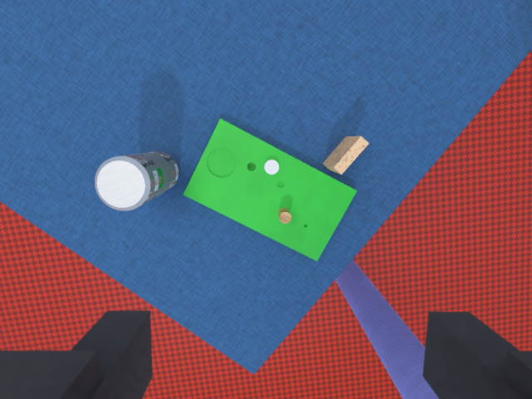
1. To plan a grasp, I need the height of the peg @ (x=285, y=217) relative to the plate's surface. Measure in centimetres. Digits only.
2.6
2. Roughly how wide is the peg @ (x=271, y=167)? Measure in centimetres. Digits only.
1.9
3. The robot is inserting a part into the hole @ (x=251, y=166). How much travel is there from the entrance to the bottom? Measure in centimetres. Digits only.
1.0
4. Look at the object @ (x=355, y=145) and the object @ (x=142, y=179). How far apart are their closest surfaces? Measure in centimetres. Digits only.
19.1
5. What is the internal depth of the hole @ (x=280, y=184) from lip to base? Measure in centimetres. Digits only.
0.3
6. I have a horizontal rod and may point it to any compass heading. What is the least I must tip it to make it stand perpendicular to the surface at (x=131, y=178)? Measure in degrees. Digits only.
90
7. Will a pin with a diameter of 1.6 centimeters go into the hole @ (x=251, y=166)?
no
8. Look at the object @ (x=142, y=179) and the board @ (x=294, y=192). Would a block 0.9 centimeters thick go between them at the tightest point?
yes
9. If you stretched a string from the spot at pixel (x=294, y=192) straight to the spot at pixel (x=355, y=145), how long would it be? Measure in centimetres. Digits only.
10.3
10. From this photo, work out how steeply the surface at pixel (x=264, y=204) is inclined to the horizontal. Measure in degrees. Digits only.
0
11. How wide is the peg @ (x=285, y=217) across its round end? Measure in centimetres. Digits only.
1.5
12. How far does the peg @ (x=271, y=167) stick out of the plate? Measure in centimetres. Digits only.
0.8
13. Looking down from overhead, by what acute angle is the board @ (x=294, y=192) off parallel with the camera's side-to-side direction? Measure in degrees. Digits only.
28
